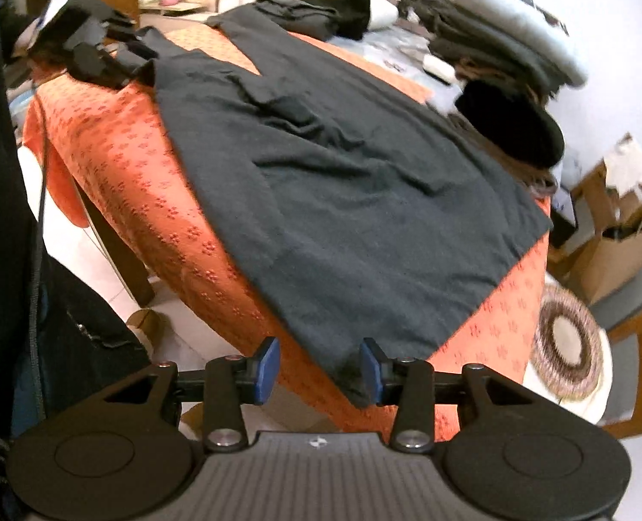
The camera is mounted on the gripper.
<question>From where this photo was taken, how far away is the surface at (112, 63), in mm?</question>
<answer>The surface at (112, 63) sits about 248 mm away.</answer>
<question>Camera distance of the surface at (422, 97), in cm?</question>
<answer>45.3 cm.</answer>
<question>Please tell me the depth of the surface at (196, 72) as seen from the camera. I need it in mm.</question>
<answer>The surface at (196, 72) sits about 358 mm away.</answer>
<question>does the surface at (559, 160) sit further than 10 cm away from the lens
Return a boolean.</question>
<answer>true</answer>
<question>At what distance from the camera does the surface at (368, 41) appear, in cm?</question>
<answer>Maybe 64.2 cm.</answer>
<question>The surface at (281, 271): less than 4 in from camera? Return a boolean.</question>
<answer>false</answer>
